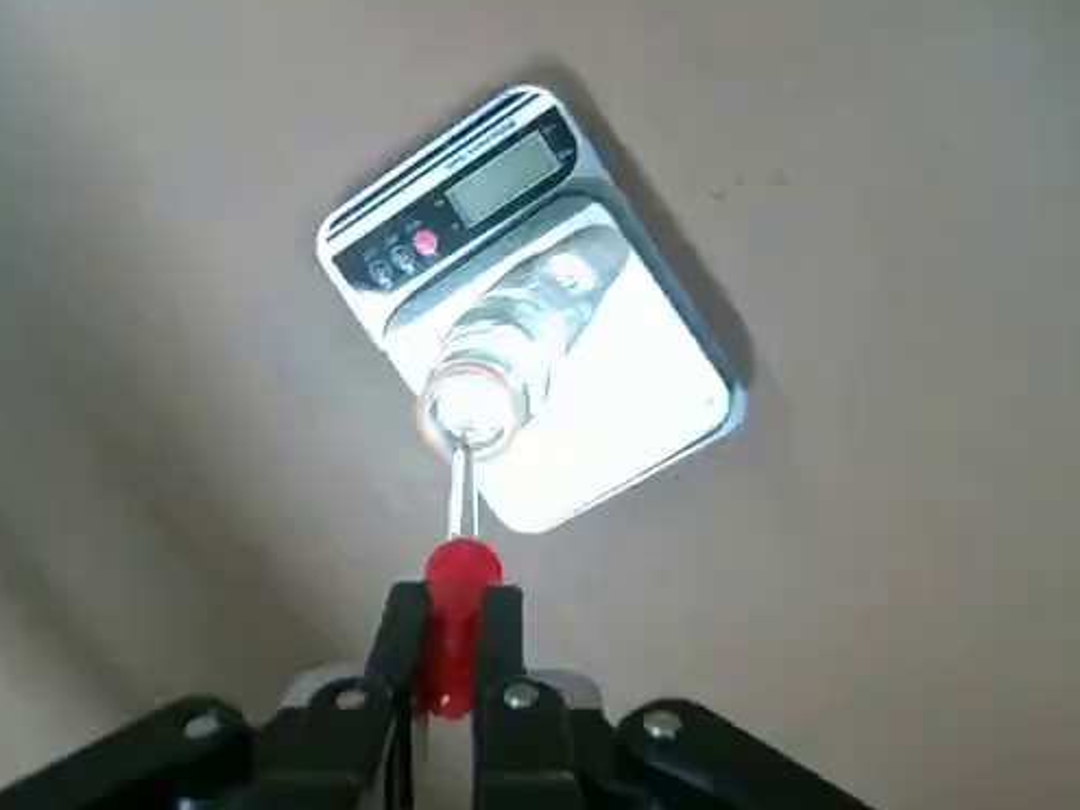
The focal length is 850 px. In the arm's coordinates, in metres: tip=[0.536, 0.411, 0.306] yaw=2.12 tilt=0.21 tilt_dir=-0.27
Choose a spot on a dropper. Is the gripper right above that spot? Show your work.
Dropper: at (457, 592)
Spot straight below the gripper: (574, 303)
Offset right in the picture ≈ 0.000 m
Offset up in the picture ≈ 0.008 m (as if seen from straight overhead; perspective puts the point's pixel below the landing spot)
Picture right, in the arm's axes = (cos(yaw), sin(yaw)) = (cos(2.12), sin(2.12)) = (-0.522, 0.853)
Picture up, in the arm's axes = (-sin(yaw), cos(yaw)) = (-0.853, -0.522)
Move = offset right · picture right + offset up · picture up = 0.000 · (-0.522, 0.853) + 0.008 · (-0.853, -0.522) = (-0.007, -0.004) m
Goal = tip + move = (0.536, 0.411) + (-0.007, -0.004) = (0.529, 0.407) m
Length of the move = √((-0.007)² + (-0.004)²) = 0.008 m
Lined up (within 0.02 m)? 0.008 < 0.02, so yes
